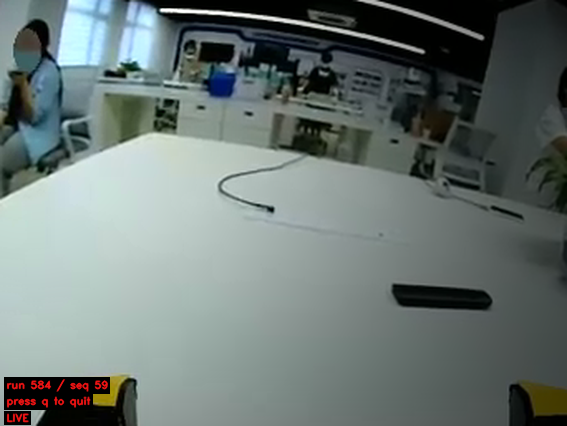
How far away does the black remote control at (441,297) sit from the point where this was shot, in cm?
41.9
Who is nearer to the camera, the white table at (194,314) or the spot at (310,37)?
white table at (194,314)
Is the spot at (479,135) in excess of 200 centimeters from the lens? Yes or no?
yes
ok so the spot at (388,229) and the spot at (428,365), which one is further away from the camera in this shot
spot at (388,229)
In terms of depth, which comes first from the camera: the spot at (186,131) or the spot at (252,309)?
spot at (252,309)
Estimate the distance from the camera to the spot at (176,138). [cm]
112.3
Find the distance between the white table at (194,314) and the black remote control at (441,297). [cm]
30.8
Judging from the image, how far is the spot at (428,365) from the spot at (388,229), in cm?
36.4
